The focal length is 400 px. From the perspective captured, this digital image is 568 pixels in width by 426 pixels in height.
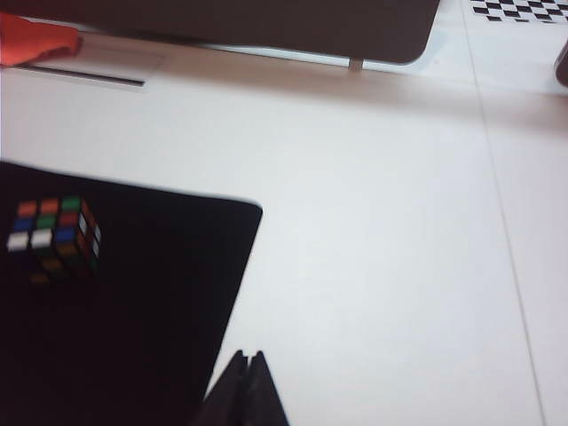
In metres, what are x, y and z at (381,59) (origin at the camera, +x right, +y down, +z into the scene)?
(0.149, -0.245, 0.655)

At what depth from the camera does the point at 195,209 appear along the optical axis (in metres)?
0.460

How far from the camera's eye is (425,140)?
0.564 meters

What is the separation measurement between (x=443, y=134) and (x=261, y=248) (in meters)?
0.324

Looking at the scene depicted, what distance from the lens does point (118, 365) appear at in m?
0.340

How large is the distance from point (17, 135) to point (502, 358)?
0.623m

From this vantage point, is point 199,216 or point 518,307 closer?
point 518,307

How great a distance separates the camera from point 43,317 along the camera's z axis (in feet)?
1.199

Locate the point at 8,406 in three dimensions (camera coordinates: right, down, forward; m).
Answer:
(-0.220, 0.153, 0.313)

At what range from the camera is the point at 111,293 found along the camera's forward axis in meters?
0.384

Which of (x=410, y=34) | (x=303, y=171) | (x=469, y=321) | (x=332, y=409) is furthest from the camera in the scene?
(x=410, y=34)

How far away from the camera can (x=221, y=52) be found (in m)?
0.705

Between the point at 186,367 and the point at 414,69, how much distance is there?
0.594m

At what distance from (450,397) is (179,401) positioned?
0.220 m

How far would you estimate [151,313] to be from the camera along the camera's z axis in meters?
0.372

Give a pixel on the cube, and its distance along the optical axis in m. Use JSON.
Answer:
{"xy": [53, 234], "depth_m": 0.357}

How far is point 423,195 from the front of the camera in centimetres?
49.3

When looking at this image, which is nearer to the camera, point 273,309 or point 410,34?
point 273,309
